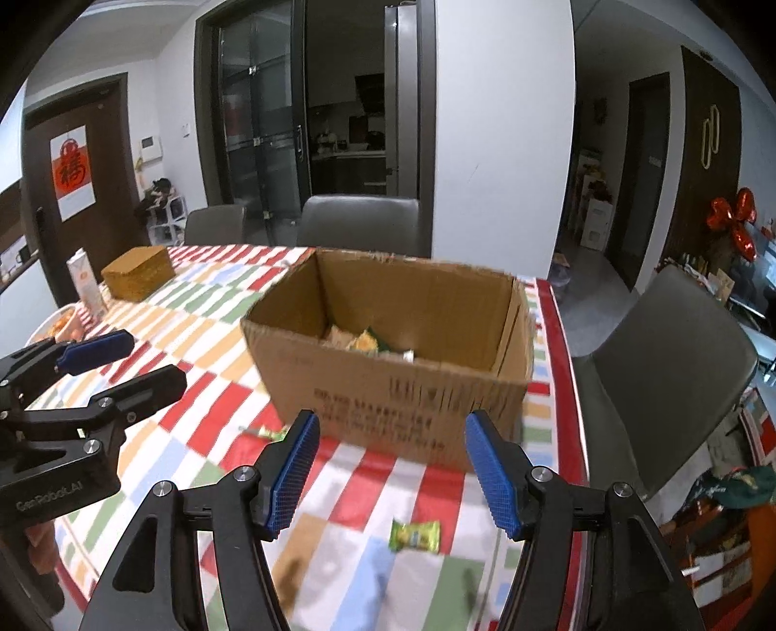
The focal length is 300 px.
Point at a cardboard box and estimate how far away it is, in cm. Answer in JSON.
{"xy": [464, 321], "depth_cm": 32.5}
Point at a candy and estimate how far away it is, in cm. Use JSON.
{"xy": [405, 535], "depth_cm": 21.2}
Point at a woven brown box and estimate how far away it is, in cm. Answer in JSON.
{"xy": [138, 272], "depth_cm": 54.0}
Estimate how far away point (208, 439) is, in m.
0.29
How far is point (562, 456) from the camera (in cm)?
27.2
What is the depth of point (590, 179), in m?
2.55
